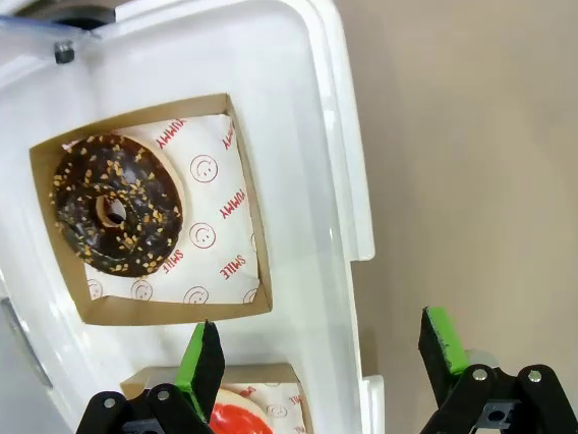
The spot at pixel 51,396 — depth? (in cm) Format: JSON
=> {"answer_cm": 27.3}
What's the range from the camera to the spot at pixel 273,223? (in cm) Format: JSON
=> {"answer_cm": 23.4}
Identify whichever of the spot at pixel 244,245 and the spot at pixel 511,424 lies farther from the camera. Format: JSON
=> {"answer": "spot at pixel 244,245"}
